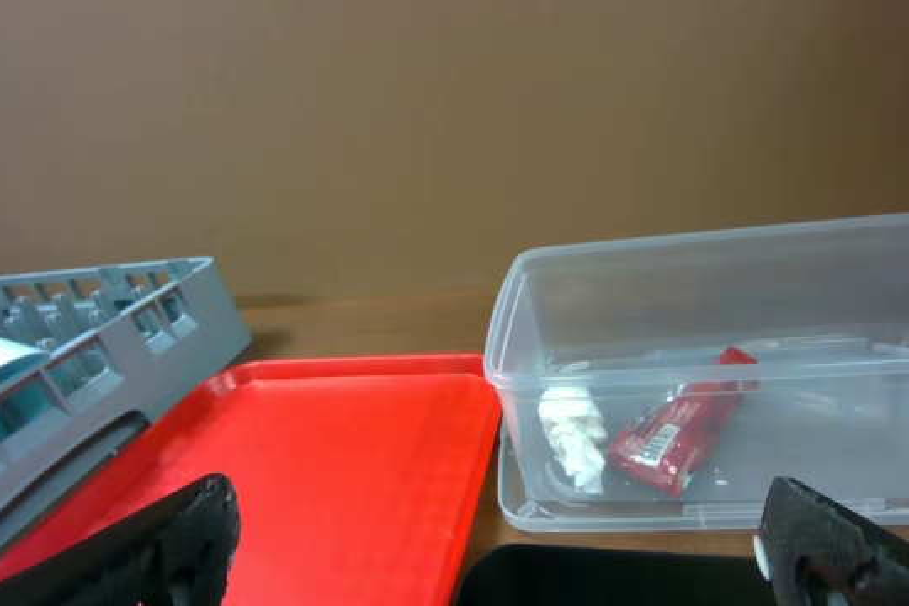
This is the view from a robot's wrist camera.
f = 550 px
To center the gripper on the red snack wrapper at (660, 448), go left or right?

Right

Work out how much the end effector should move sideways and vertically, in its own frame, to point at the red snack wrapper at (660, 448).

0.084 m to the right; 0.119 m down

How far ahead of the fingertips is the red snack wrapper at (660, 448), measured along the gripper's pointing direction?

Roughly 0.158 m

